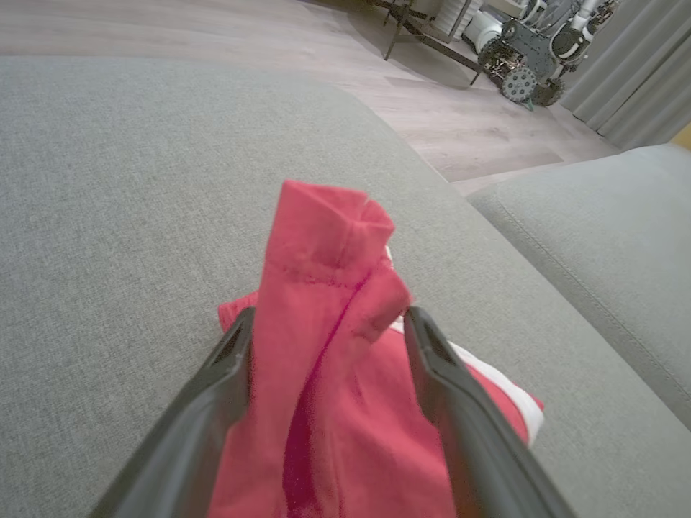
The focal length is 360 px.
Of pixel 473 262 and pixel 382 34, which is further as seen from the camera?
pixel 382 34

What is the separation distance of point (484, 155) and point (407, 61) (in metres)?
0.841

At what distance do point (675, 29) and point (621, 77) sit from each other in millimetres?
414

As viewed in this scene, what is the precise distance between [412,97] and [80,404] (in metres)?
1.857

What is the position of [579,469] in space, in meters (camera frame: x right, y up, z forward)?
(0.148, -0.133, 0.217)

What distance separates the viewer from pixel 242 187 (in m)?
0.277

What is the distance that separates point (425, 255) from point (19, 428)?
28.1 centimetres

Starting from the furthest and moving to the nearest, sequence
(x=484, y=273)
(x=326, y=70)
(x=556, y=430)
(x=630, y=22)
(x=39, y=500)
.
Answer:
(x=630, y=22) > (x=326, y=70) > (x=484, y=273) > (x=556, y=430) > (x=39, y=500)

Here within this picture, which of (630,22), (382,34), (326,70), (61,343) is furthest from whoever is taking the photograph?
(630,22)

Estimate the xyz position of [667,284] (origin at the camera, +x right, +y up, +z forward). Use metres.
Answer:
(0.481, -0.038, 0.537)

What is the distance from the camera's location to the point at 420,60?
7.363ft

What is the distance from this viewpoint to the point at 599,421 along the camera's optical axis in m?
0.256

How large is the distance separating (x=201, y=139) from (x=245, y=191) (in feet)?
0.224

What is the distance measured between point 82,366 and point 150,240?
84 mm

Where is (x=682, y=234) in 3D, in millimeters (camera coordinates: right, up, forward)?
(689, 50, 740)

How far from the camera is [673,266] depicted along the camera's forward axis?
1.928 feet

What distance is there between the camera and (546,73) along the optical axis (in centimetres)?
253.3

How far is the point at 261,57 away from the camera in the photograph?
1.378 m

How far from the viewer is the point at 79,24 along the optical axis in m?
1.070

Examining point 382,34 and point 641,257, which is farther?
point 382,34

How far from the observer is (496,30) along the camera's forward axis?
9.115 feet

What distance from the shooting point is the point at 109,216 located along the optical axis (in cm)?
21.9

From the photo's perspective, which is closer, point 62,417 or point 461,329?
point 62,417
